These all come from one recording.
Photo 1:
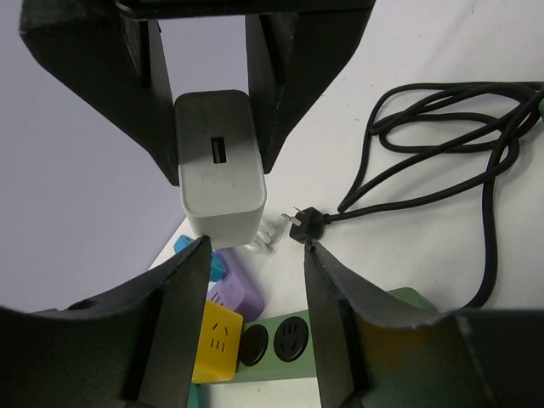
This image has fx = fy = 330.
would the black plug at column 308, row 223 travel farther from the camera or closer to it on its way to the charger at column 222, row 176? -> closer
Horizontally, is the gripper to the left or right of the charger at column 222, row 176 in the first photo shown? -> right
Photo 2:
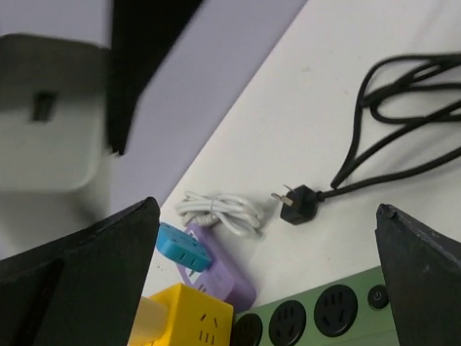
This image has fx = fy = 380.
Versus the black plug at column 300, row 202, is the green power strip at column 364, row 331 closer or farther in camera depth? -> closer
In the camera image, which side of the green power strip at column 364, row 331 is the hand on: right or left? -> left
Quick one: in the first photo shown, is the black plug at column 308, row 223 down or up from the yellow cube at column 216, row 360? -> up
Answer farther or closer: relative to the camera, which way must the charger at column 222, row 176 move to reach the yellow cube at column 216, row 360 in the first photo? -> farther
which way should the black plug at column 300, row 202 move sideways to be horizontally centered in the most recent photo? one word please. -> left
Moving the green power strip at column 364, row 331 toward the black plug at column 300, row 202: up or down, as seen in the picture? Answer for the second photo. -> up
